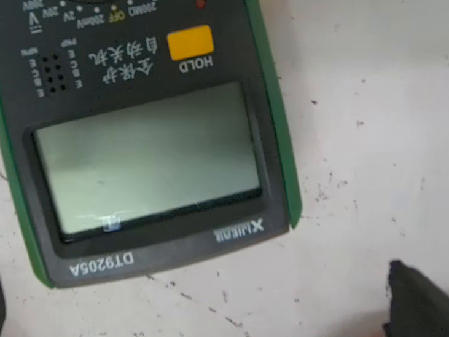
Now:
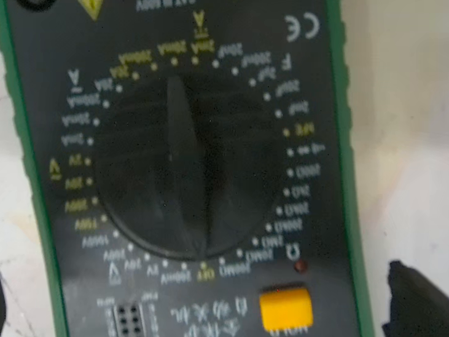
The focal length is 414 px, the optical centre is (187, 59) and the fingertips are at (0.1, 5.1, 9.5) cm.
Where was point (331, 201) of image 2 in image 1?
out of view
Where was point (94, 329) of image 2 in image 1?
[22, 81]
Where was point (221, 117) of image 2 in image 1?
out of view
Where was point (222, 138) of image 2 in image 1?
out of view
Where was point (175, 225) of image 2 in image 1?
out of view
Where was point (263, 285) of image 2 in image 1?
[168, 23]
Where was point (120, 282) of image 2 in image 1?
[40, 31]
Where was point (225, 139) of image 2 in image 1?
out of view
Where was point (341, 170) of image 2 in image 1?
out of view
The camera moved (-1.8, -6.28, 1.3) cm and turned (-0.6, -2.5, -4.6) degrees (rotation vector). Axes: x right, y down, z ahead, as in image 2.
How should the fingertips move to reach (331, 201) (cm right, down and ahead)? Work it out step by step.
Match in image 1: out of view, so can't triangulate
Depth by eye: about 9.9 cm
Right of the camera: about 3.5 cm
Down from the camera: about 3.2 cm
From the fingertips = (right, down, depth) - fingertips = (3.5, 3.2, 9.9) - (0.1, 5.1, 9.5) = (3.4, -1.9, 0.4) cm
Would the fingertips close on that exact spot? maybe
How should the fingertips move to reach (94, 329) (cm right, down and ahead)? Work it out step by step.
Match in image 1: (22, 81)
Lens distortion: small
With the camera's turn undone = (22, 81) rotated by (0.6, 2.5, 4.6) degrees = (42, 64)
Disparity in y = 64 - 329 = -265 px
Pixels from centre = 64 - 59 = 5 px
Depth = (focal length * move down - pixels from centre * move ahead) / disparity = (414 * (-6.28) - 5 * 1.3) / (-265) = (-2599.92 - 6.5) / (-265) = -2606.42 / (-265) = 9.8 cm
Right of the camera: about -2.2 cm
Down from the camera: about 6.0 cm
From the fingertips = (right, down, depth) - fingertips = (-2.2, 6.0, 9.8) - (0.1, 5.1, 9.5) = (-2.3, 0.9, 0.3) cm
Would the fingertips close on that exact spot? maybe
